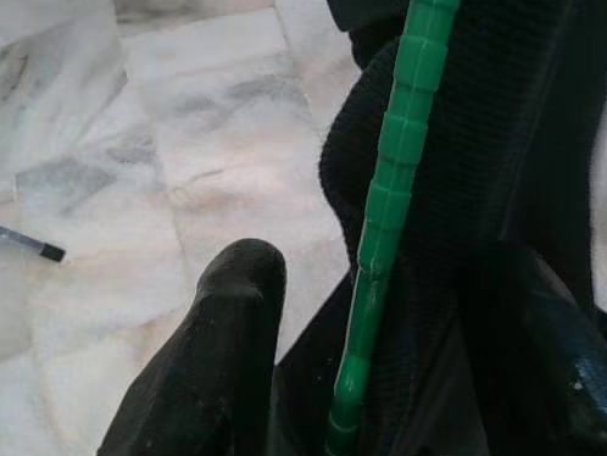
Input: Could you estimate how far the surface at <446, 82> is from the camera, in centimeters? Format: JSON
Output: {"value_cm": 8.0}
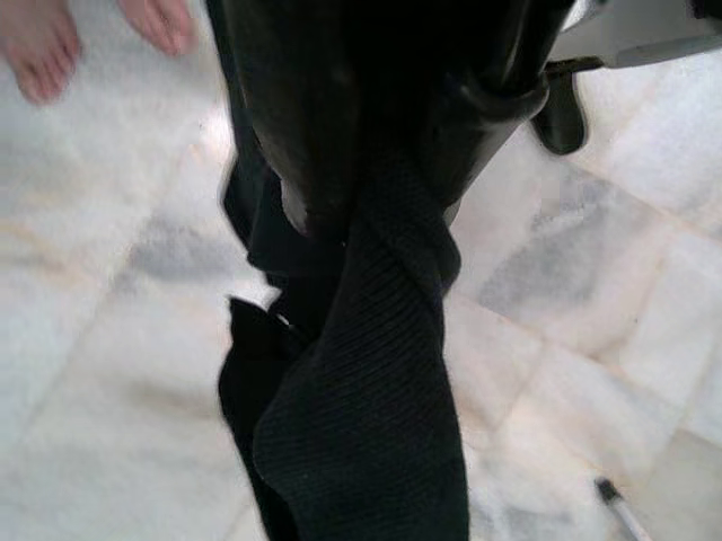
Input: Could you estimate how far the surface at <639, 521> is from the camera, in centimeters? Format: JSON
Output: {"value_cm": 74.9}
